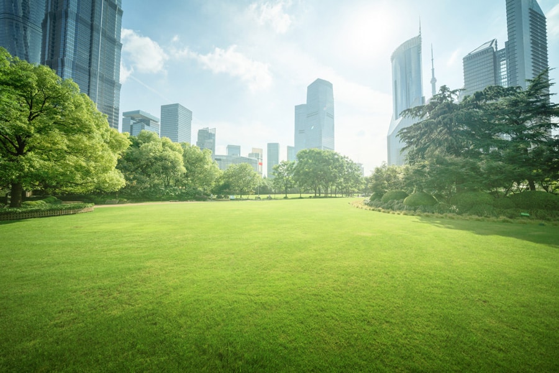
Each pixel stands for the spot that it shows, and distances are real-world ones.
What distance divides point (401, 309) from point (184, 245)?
607 cm

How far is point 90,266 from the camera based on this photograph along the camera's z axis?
4855 mm

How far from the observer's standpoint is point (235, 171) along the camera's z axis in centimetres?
4884

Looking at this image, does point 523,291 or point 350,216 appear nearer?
point 523,291

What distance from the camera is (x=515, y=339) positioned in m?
2.46

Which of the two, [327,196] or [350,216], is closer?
[350,216]

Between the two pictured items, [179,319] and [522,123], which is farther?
[522,123]

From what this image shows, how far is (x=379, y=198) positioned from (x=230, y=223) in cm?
2059

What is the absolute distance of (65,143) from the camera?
13.8m

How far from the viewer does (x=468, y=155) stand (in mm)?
17234

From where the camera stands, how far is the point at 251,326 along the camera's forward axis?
274 centimetres

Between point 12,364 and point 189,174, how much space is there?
43.8m

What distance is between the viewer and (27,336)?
8.22 feet

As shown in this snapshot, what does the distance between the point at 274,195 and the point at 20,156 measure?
5030 centimetres

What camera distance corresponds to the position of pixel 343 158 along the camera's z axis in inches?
2169

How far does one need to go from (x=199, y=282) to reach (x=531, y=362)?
15.4 feet

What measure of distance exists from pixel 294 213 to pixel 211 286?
11609 millimetres

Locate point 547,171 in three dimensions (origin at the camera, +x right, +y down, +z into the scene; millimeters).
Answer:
(17824, -1012, 13422)

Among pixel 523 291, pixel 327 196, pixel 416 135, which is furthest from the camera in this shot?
pixel 327 196

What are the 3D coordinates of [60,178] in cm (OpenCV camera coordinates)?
(-1484, -53, 1368)

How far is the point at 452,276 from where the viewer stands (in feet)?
13.9

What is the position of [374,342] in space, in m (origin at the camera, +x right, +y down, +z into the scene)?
(1.15, 1.89, 2.45)

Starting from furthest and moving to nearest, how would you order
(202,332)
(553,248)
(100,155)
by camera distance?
(100,155) → (553,248) → (202,332)
